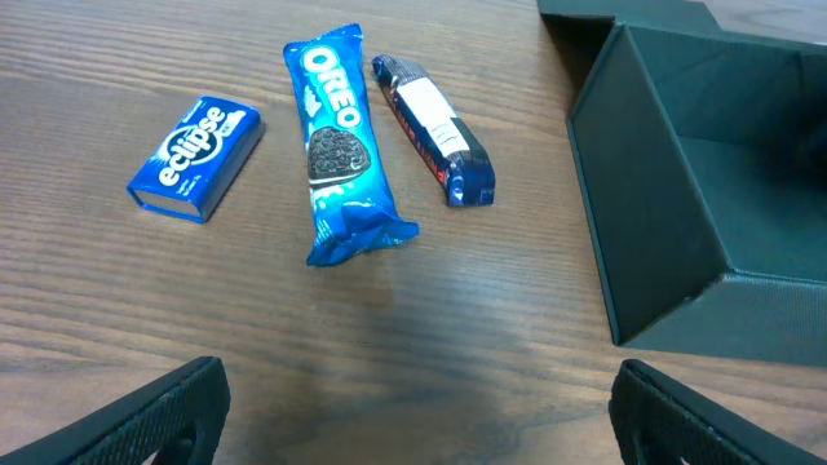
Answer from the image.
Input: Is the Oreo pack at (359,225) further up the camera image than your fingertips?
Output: Yes
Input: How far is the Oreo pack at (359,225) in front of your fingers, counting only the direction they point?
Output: About 114 millimeters
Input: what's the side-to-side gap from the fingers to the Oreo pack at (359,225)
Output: 27 millimeters left
